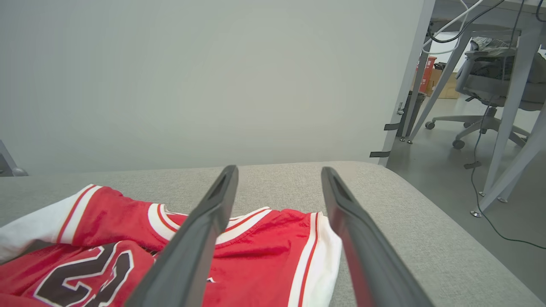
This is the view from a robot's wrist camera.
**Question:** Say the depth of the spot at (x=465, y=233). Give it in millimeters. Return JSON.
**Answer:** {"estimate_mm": 287}

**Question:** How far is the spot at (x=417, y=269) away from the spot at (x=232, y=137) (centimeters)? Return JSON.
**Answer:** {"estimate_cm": 46.6}

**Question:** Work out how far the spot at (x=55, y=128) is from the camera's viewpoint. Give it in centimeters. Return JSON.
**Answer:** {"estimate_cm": 54.4}

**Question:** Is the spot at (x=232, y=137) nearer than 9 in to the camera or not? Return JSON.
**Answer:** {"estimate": false}

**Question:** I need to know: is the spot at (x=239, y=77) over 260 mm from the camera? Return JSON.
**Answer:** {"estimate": true}

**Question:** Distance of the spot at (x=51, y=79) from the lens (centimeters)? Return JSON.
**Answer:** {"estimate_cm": 48.5}

